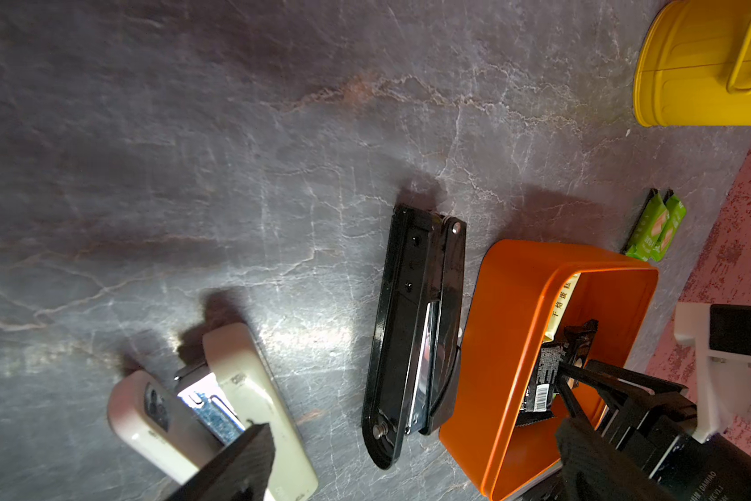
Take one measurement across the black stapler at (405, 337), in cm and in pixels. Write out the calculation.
Actual span: about 5.5 cm
Edge pixels: (373, 333), (458, 346)
Span in the image = sqrt((458 - 373)^2 + (346 - 333)^2) = 86 px
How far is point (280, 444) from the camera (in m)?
0.140
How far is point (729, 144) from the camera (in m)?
0.466
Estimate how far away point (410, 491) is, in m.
0.270
